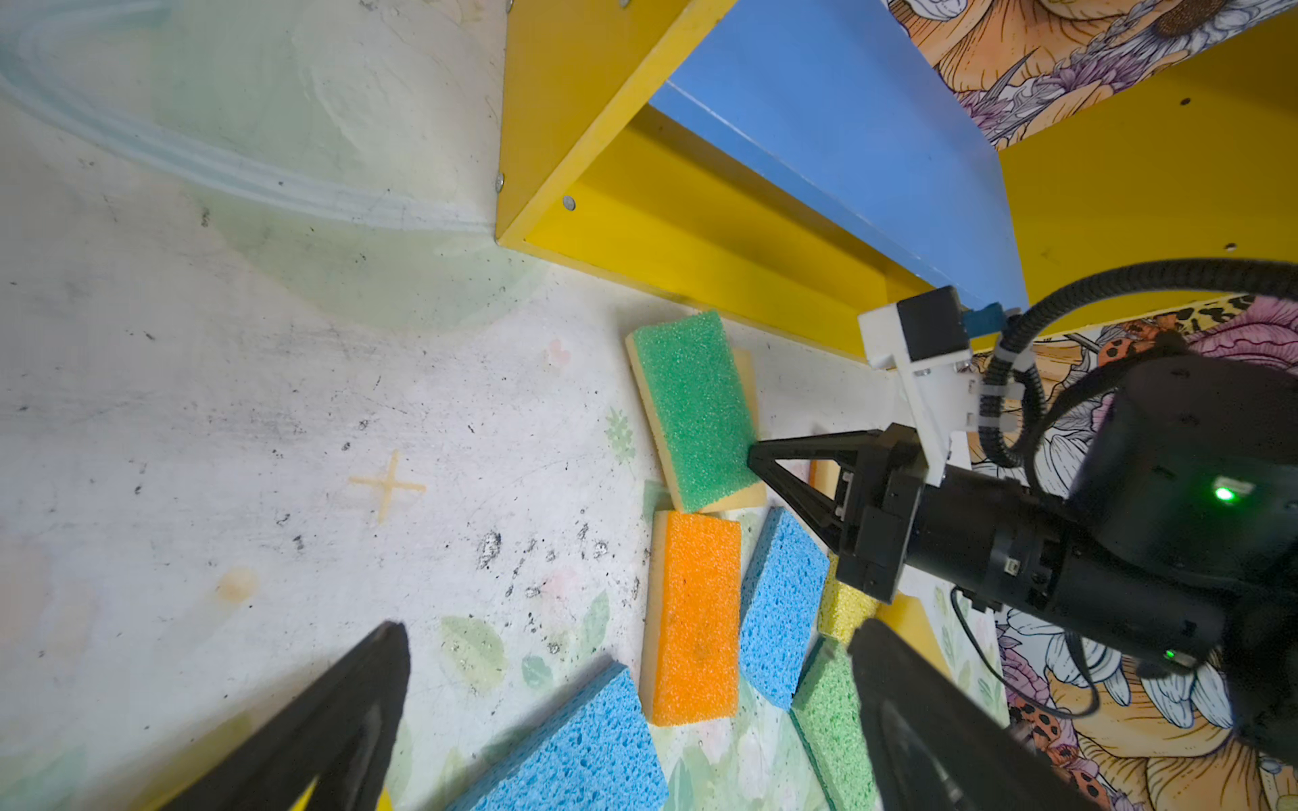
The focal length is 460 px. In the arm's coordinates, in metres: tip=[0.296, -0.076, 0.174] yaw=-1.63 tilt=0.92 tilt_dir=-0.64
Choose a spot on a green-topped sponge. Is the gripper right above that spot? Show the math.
Green-topped sponge: pixel (682, 359)
Going straight down, the gripper lands at: (431, 578)
Error right in the picture: about 0.139 m
Error up in the picture: about 0.123 m
Picture right, in the arm's axes = (cos(yaw), sin(yaw)) = (cos(-1.63), sin(-1.63)) = (-0.059, -0.998)
Picture up, in the arm's axes = (-sin(yaw), cos(yaw)) = (0.998, -0.059)
Move = error right * picture right + error up * picture up = 0.139 * (-0.059, -0.998) + 0.123 * (0.998, -0.059) = (0.115, -0.146) m
Target = tip + move = (0.296, -0.076) + (0.115, -0.146) = (0.411, -0.222) m
Distance to move = sqrt(0.115^2 + (-0.146)^2) = 0.186 m
Lined up (within 0.02 m)? 0.186 >= 0.02, so no
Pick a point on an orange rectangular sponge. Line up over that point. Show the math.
Orange rectangular sponge: pixel (691, 620)
Going straight down, the gripper lands at: (431, 578)
Error right in the picture: about 0.157 m
Error up in the picture: about -0.033 m
Picture right, in the arm's axes = (cos(yaw), sin(yaw)) = (cos(-1.63), sin(-1.63)) = (-0.059, -0.998)
Picture up, in the arm's axes = (-sin(yaw), cos(yaw)) = (0.998, -0.059)
Move = error right * picture right + error up * picture up = 0.157 * (-0.059, -0.998) + (-0.033) * (0.998, -0.059) = (-0.042, -0.155) m
Target = tip + move = (0.296, -0.076) + (-0.042, -0.155) = (0.254, -0.231) m
Distance to move = sqrt((-0.042)^2 + (-0.155)^2) = 0.161 m
Lined up before moving (within 0.02 m)? 0.161 >= 0.02, so no
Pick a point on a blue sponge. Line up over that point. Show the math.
Blue sponge: pixel (588, 758)
Going straight down, the gripper lands at: (431, 578)
Error right in the picture: about 0.084 m
Error up in the picture: about -0.088 m
Picture right, in the arm's axes = (cos(yaw), sin(yaw)) = (cos(-1.63), sin(-1.63)) = (-0.059, -0.998)
Picture up, in the arm's axes = (-sin(yaw), cos(yaw)) = (0.998, -0.059)
Move = error right * picture right + error up * picture up = 0.084 * (-0.059, -0.998) + (-0.088) * (0.998, -0.059) = (-0.093, -0.079) m
Target = tip + move = (0.296, -0.076) + (-0.093, -0.079) = (0.203, -0.155) m
Distance to move = sqrt((-0.093)^2 + (-0.079)^2) = 0.122 m
Lined up before moving (within 0.02 m)? 0.122 >= 0.02, so no
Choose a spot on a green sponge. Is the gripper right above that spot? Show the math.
Green sponge: pixel (827, 705)
Going straight down, the gripper lands at: (431, 578)
Error right in the picture: about 0.306 m
Error up in the picture: about -0.108 m
Picture right, in the arm's axes = (cos(yaw), sin(yaw)) = (cos(-1.63), sin(-1.63)) = (-0.059, -0.998)
Picture up, in the arm's axes = (-sin(yaw), cos(yaw)) = (0.998, -0.059)
Move = error right * picture right + error up * picture up = 0.306 * (-0.059, -0.998) + (-0.108) * (0.998, -0.059) = (-0.126, -0.299) m
Target = tip + move = (0.296, -0.076) + (-0.126, -0.299) = (0.170, -0.375) m
Distance to move = sqrt((-0.126)^2 + (-0.299)^2) = 0.324 m
Lined up (within 0.02 m)? 0.324 >= 0.02, so no
